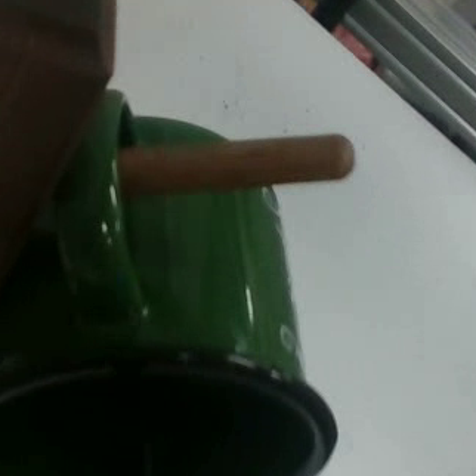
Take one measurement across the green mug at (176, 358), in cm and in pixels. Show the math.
True size ≈ 8.3 cm
Edges: (15, 268), (333, 446)
Size in pixels = √((333 − 15)² + (446 − 268)²) = 364 px
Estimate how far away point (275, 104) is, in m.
0.631
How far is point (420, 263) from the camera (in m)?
0.621
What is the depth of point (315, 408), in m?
0.198
